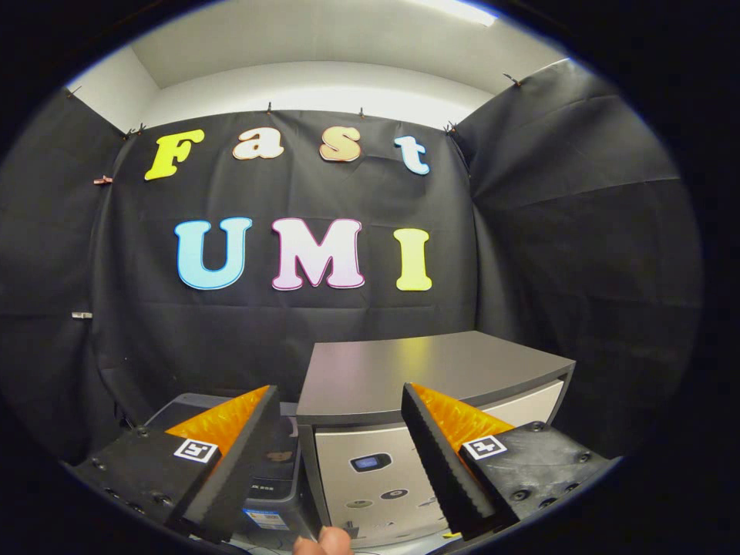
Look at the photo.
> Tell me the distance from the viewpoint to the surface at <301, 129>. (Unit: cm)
The surface at <301, 129> sits 99.3 centimeters from the camera.
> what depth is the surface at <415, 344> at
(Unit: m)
The surface at <415, 344> appears at a camera distance of 0.490 meters.
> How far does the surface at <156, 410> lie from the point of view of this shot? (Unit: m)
The surface at <156, 410> has a depth from the camera of 0.652 meters.
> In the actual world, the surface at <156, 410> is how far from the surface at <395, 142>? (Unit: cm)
In the real scene, the surface at <156, 410> and the surface at <395, 142> are separated by 188.3 centimeters, point to point.
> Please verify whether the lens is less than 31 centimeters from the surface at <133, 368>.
No.
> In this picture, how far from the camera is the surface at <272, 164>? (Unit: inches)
In camera coordinates, the surface at <272, 164> has a depth of 36.9 inches.
